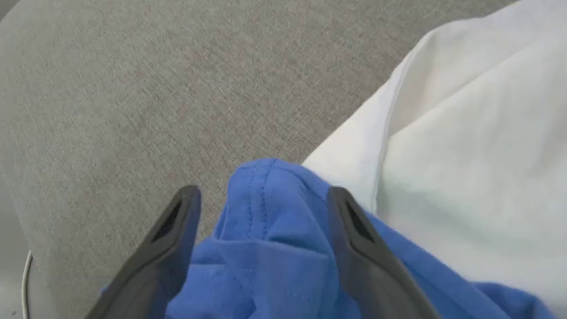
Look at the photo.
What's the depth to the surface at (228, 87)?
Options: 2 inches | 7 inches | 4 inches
7 inches
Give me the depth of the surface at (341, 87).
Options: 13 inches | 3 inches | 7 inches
7 inches
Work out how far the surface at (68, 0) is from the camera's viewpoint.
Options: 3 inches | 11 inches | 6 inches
11 inches
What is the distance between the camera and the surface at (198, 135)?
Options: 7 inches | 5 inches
7 inches
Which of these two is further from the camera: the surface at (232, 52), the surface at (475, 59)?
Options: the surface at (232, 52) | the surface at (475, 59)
the surface at (232, 52)
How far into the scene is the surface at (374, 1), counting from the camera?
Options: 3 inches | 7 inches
7 inches
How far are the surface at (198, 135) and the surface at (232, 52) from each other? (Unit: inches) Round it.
2 inches
